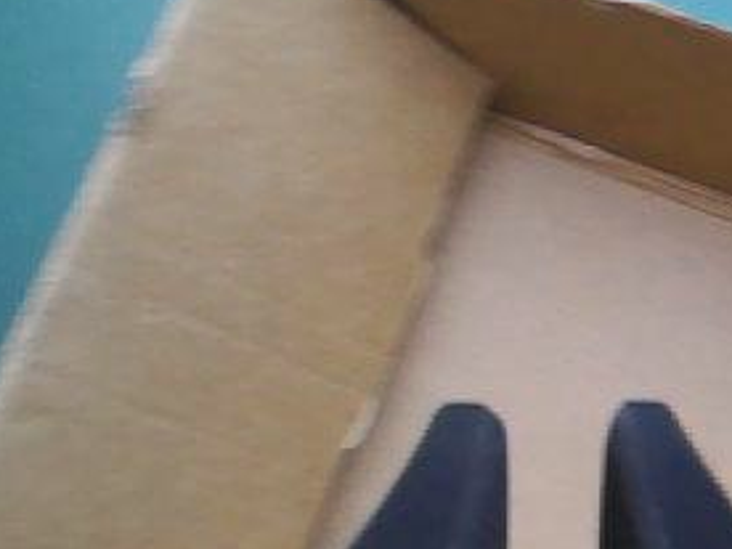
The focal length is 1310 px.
Locate the box with one point. If something is missing from the image, reply N/A.
693,279
